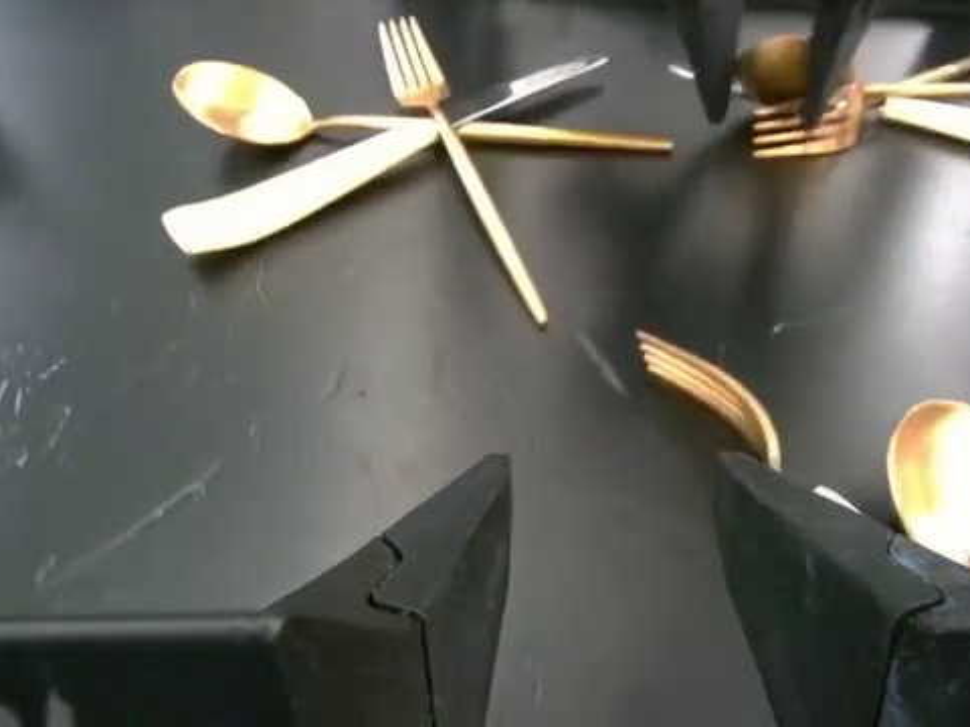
If the end effector wanted to touch the gold fork at column 419, row 87, how should it shift along each of its own axes?
Left 70 mm / up 74 mm / forward 216 mm

If the end effector wanted to touch the thin gold handle at column 477, row 192, how should it shift along each of its own axes?
Left 40 mm / up 33 mm / forward 164 mm

